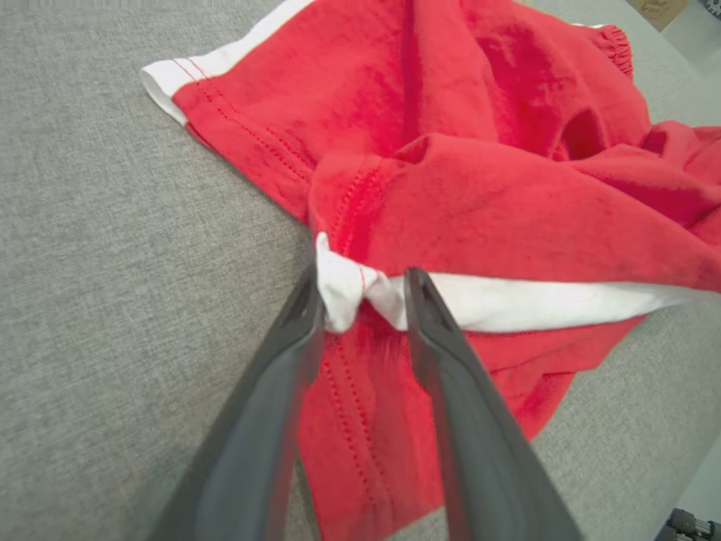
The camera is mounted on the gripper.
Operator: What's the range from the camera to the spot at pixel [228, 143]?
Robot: 12.5 cm
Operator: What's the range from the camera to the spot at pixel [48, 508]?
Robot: 8.1 cm
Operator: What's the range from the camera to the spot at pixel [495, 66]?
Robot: 17.0 cm
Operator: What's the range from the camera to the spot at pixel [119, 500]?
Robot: 8.7 cm
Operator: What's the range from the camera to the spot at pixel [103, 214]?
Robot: 10.7 cm
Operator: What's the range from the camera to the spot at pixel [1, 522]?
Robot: 7.7 cm
